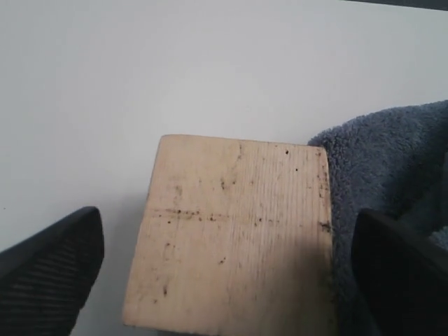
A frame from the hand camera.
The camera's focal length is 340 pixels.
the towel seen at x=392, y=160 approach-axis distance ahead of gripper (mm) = 61
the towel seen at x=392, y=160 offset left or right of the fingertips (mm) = 84 to the right
